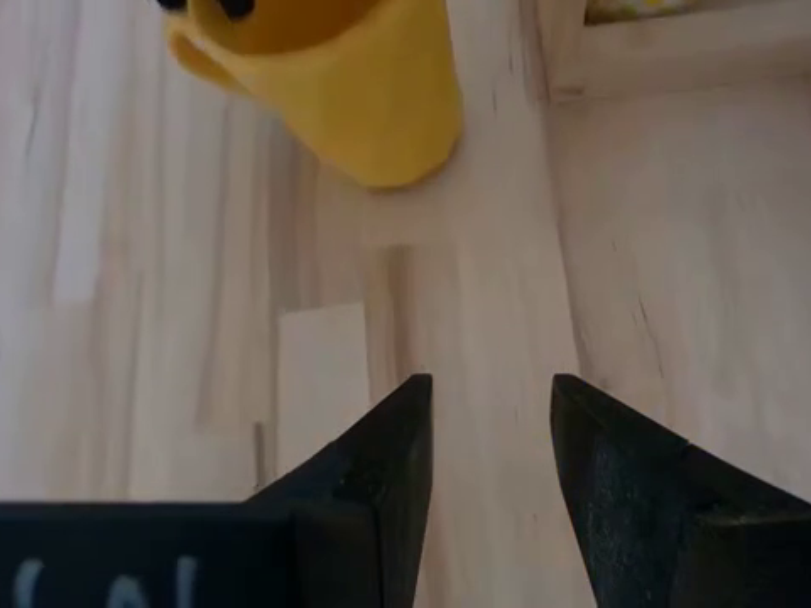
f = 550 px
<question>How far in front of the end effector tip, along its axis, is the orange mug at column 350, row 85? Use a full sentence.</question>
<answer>Along where the gripper points, the separation between its tips and the orange mug at column 350, row 85 is 104 mm.</answer>
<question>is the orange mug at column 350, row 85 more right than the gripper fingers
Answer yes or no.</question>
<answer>No.</answer>
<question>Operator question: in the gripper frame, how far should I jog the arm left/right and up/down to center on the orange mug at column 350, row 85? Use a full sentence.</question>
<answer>The alignment correction needed for the orange mug at column 350, row 85 in the tool frame is 45 mm left and 64 mm up.</answer>
